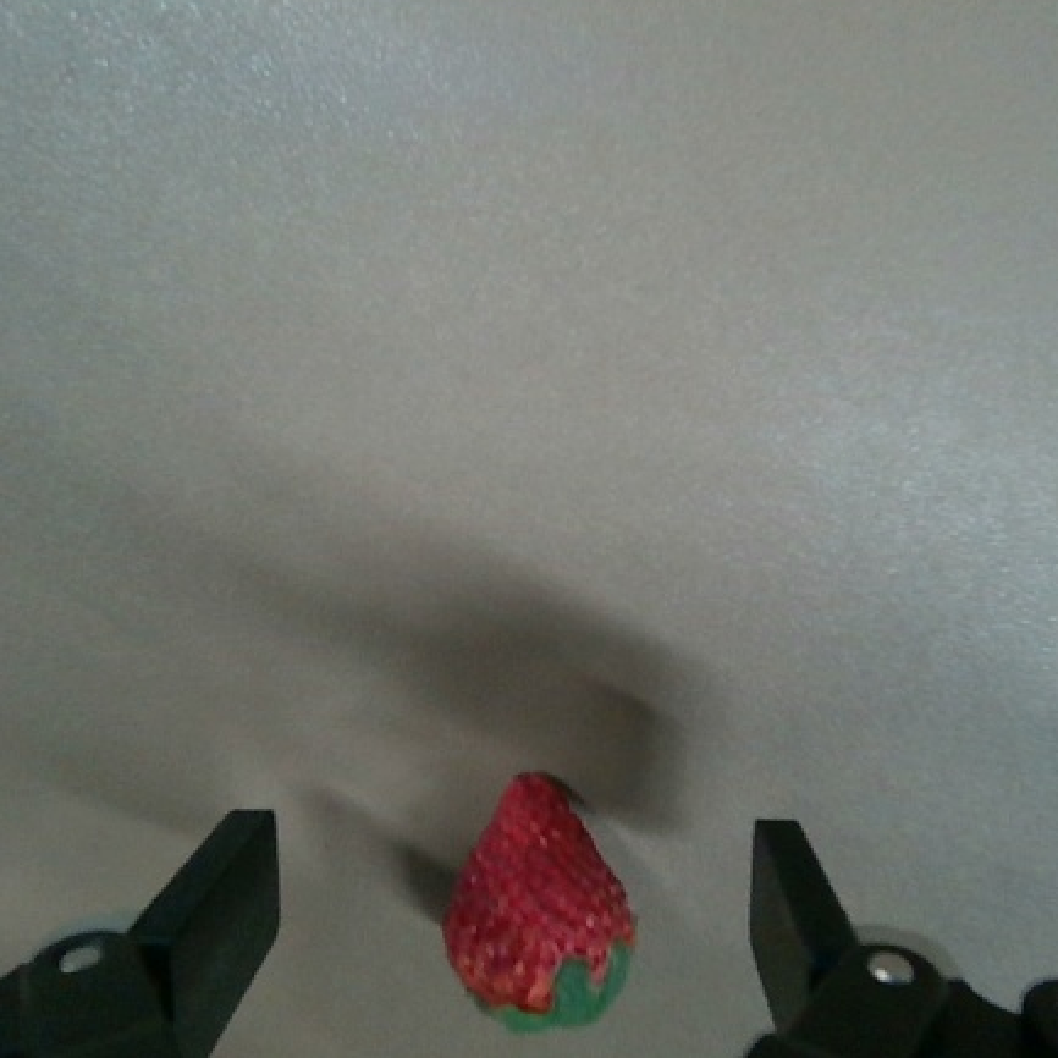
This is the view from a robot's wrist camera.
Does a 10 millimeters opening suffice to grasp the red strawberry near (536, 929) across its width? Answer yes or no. no
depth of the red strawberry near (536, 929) 5.8 inches
